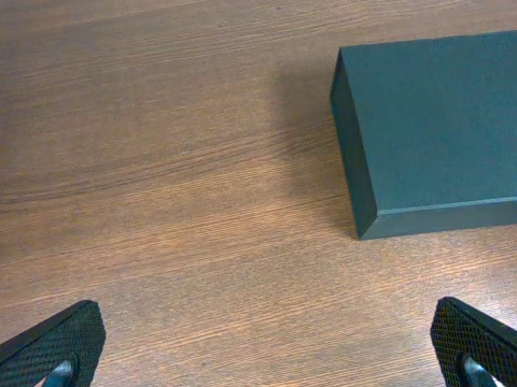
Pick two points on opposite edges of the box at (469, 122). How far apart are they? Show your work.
Real size: about 19.1 cm
Edge pixels: (460, 37), (480, 226)
Apparent size = sqrt((480 - 460)^2 + (226 - 37)^2) = 190 px
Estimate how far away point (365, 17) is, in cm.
47.9
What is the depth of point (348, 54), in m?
0.35
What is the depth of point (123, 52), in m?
0.47
